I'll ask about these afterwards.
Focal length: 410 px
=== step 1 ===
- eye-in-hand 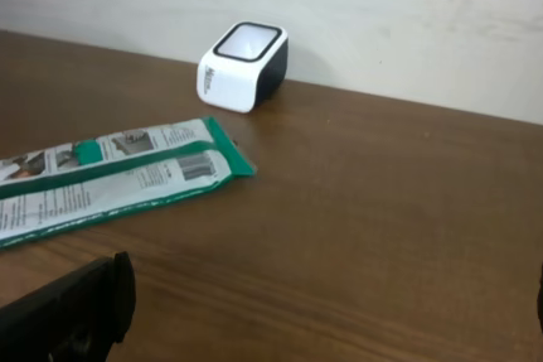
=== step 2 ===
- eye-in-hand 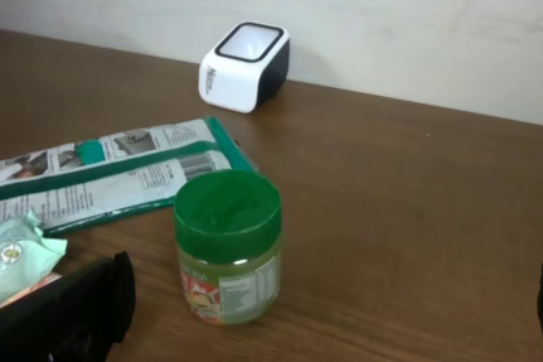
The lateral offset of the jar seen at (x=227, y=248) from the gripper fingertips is 5.8 cm left.
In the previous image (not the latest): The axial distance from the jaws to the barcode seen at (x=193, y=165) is 27.6 cm.
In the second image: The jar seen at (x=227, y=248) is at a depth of 23.7 cm.
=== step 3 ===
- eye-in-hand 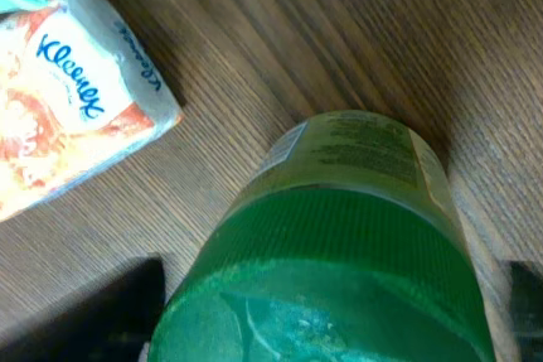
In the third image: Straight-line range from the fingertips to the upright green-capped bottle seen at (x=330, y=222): 2.8 cm.
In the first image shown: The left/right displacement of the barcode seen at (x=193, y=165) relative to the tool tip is 13.1 cm left.
